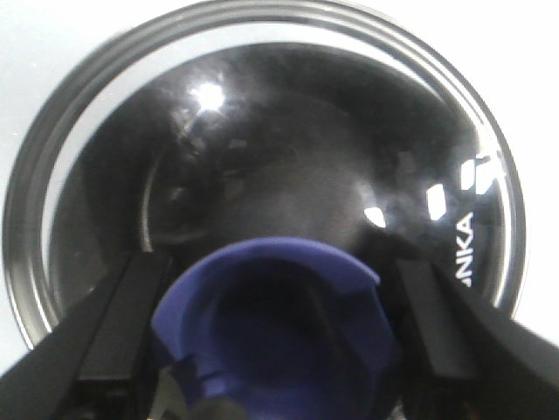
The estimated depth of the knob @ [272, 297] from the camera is 98 mm.
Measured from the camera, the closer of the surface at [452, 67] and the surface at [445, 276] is the surface at [445, 276].
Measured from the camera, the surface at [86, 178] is 208 mm away.
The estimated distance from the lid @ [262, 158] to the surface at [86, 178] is 86 mm.
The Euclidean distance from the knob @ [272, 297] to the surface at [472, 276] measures 157 mm.
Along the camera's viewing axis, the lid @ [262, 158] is 219 mm out.
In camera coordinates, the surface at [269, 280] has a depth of 98 mm.
